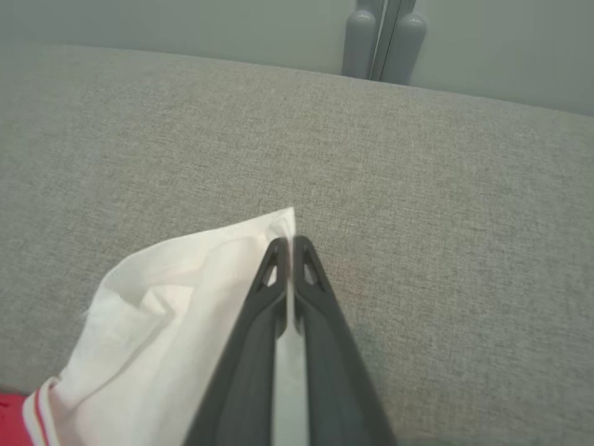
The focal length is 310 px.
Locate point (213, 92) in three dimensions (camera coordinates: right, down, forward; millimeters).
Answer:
(-57, -89, 205)

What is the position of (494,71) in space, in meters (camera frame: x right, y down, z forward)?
(0.285, -0.218, 0.449)

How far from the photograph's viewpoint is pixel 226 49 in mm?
502

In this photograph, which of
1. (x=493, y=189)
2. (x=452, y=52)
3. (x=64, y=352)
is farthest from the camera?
(x=452, y=52)

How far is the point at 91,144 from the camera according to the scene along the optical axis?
7.14 inches

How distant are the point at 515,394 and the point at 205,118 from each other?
212 mm

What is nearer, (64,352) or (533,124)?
(64,352)

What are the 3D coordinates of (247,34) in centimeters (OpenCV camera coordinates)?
(-7.8, -29.6, 47.0)

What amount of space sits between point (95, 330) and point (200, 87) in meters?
0.166

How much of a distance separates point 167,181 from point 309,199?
0.265 feet

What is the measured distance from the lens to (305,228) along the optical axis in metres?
0.156

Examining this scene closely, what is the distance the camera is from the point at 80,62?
224 mm

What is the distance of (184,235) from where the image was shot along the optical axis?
154mm

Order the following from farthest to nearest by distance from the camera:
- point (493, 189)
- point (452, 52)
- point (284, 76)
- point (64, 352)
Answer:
point (452, 52)
point (284, 76)
point (493, 189)
point (64, 352)

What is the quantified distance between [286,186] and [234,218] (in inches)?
1.33

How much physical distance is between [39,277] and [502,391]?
0.221 metres

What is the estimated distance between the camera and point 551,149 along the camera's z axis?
0.182m

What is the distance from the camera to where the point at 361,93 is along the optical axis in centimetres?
20.4

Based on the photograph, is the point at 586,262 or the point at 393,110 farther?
the point at 393,110

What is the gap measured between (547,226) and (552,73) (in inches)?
16.13

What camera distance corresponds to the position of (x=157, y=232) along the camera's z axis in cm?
15.5

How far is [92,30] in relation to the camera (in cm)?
51.9

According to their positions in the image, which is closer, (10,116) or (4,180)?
(4,180)
